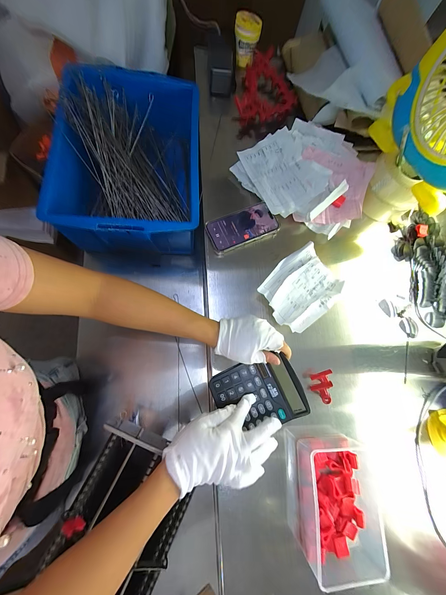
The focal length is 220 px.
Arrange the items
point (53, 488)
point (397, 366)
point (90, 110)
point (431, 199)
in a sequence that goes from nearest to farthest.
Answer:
point (53, 488), point (431, 199), point (90, 110), point (397, 366)

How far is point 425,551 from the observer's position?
0.487m

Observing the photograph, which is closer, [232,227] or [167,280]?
[232,227]

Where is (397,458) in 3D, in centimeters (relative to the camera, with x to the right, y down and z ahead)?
(51.0, 46.7, 62.1)

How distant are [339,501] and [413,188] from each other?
60.9cm

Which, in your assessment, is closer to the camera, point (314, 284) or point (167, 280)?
point (314, 284)

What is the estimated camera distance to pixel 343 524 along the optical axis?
35.2 cm

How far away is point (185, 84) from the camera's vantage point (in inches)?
20.65

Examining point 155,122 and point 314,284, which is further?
point 155,122

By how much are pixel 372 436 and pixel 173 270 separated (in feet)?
2.691

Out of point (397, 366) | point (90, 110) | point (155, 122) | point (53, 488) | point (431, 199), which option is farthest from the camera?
point (155, 122)

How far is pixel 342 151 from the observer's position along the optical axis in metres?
0.531

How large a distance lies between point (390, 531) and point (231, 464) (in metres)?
0.617

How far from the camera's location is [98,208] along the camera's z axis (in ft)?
1.871

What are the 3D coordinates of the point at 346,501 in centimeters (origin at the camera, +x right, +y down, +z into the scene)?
(20.3, 33.3, 35.0)

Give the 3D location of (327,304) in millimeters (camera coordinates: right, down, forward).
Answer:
(200, 13, 415)

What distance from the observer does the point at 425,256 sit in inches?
20.47

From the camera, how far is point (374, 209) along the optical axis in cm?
52.4

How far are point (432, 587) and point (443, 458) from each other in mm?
310

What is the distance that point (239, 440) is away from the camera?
319mm

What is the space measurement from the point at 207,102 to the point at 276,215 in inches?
15.63

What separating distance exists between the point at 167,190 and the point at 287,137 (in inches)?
12.25

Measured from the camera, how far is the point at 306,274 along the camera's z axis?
0.455m
